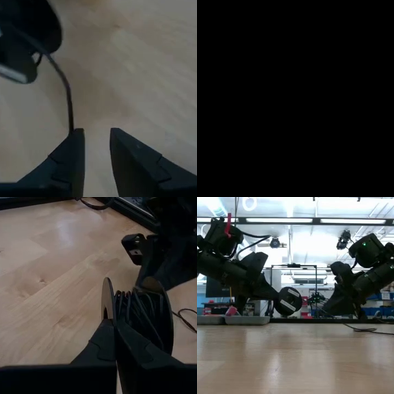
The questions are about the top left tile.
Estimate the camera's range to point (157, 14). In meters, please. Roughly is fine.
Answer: The depth is 0.16 meters.
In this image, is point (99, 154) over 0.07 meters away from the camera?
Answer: yes
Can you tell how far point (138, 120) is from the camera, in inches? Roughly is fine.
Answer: Roughly 6 inches from the viewpoint.
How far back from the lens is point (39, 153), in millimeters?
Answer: Roughly 177 millimeters.
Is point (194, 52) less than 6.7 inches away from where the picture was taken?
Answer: yes
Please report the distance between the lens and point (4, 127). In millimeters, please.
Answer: Close to 218 millimeters.
